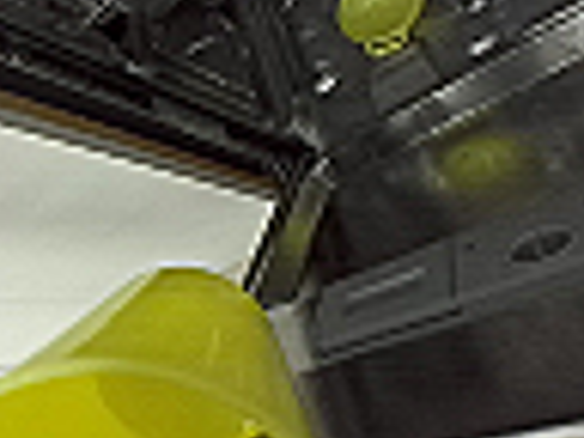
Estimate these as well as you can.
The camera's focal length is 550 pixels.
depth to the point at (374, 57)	86.6 centimetres
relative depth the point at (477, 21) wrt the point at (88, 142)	24.9 centimetres
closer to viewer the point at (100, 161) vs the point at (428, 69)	the point at (100, 161)
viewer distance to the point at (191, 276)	16.0 centimetres
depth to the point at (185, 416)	14.0 centimetres
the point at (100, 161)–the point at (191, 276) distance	45.7 centimetres
